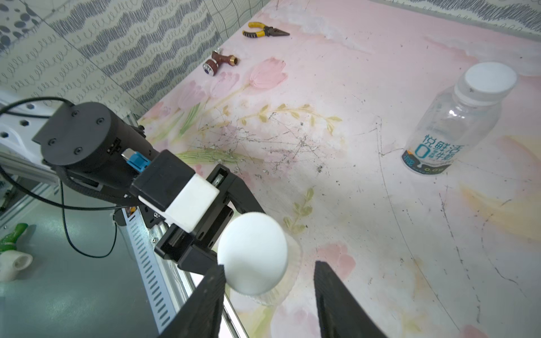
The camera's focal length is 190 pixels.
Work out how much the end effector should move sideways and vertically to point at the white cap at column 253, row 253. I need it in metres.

left 0.008, up 0.010

